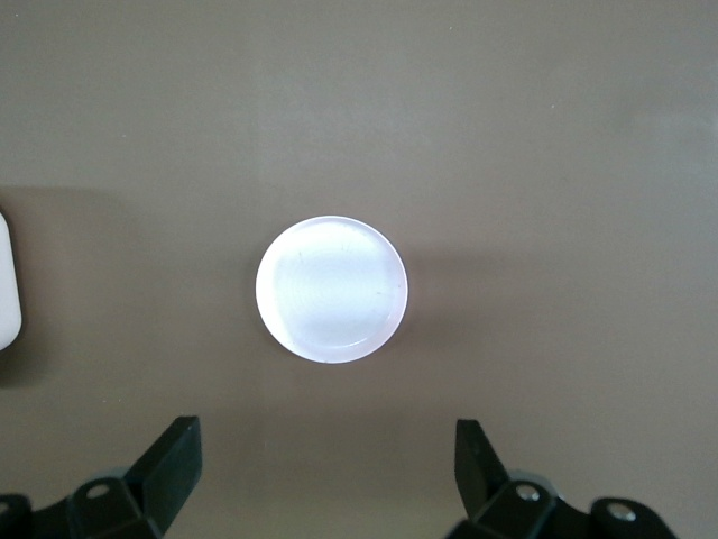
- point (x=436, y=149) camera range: 0.517 m
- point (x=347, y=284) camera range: 0.546 m
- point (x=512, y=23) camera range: 0.491 m
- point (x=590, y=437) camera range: 0.592 m
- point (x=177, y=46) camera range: 0.494 m
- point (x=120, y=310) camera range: 0.554 m
